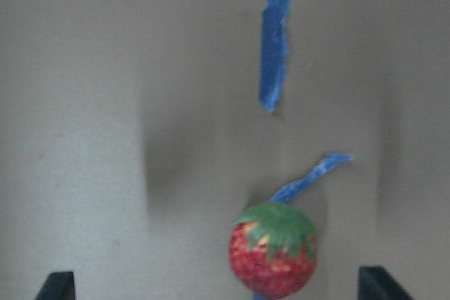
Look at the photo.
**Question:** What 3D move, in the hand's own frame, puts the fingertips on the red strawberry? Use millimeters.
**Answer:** right: 19, then up: 16, then back: 5

